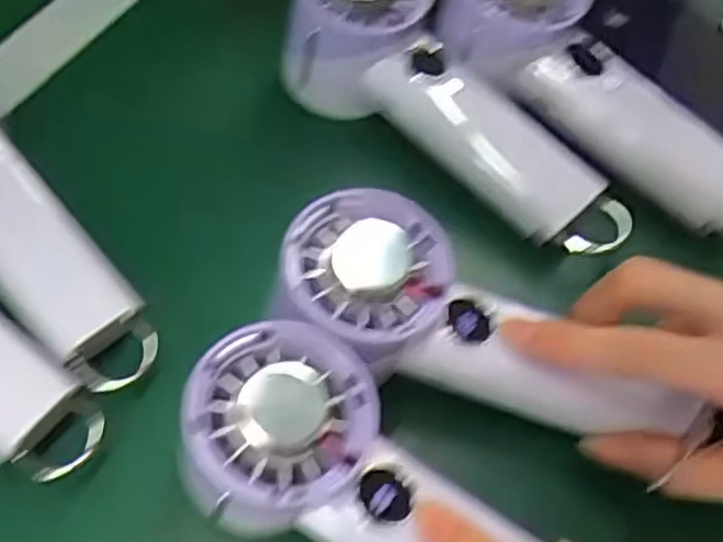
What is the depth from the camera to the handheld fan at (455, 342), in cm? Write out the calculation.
Opposite edges: (310, 203), (680, 433)
True span across the line of sight ≈ 16.4 cm
Apparent span = √((680 - 310)² + (433 - 203)²) = 436 px
Focal length ≈ 720 px
Distance = focal length × true span / apparent span = 720 × 16.4 / 436 = 27.1 cm
